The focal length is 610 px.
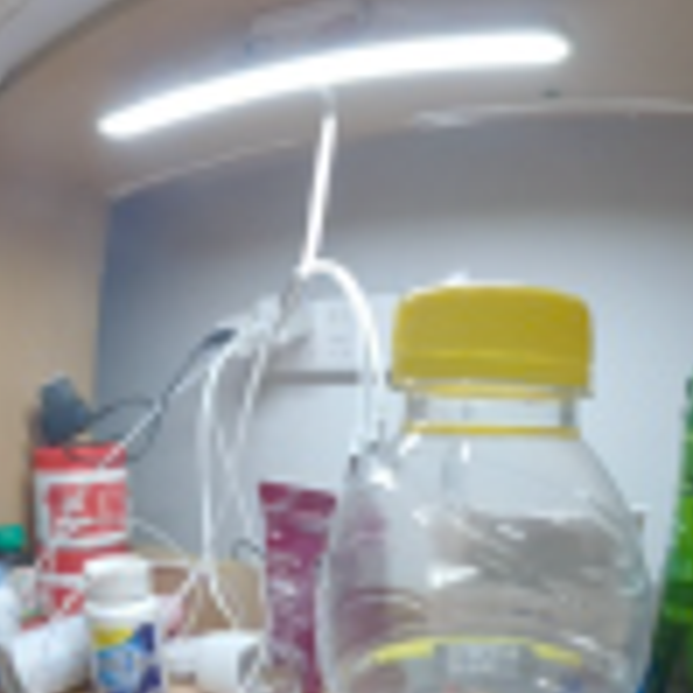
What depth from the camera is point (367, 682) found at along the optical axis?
80mm

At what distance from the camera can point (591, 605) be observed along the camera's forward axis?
0.244 feet

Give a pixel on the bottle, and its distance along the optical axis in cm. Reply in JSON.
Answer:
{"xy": [479, 661], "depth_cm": 7.3}

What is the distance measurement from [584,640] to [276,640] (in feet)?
1.35

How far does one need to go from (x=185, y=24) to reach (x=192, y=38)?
0.060ft

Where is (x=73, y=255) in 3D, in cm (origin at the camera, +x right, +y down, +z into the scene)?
(-30.8, -11.6, 63.3)

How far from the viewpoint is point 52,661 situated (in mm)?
377

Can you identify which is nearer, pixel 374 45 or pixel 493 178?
pixel 374 45

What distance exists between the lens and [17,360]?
1.855ft

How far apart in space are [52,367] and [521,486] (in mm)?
628

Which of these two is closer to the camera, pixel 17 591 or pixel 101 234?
pixel 17 591

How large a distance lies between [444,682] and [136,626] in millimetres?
371

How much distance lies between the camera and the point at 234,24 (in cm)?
34.2

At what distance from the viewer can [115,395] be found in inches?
29.71

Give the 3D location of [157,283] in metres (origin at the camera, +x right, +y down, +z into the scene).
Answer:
(-0.240, -0.088, 0.749)

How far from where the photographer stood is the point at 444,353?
3.43 inches

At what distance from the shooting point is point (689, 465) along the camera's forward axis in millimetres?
312

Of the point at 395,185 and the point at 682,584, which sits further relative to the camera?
the point at 395,185
